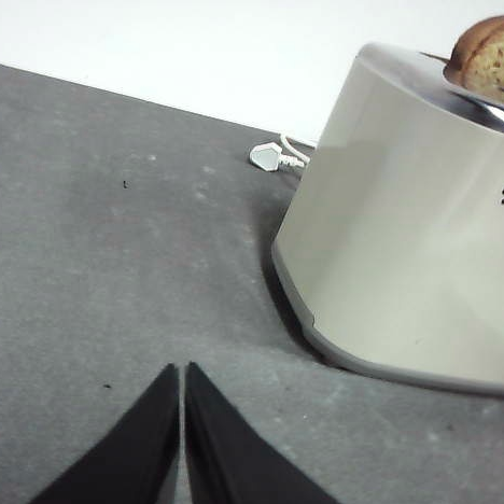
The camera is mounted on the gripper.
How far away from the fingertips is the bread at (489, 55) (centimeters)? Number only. 30.7
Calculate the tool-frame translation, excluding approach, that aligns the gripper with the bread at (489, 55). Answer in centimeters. 19.0 to the right / 8.3 up
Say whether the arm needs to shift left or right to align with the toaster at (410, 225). right
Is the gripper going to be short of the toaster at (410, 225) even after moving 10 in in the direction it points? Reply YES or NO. NO
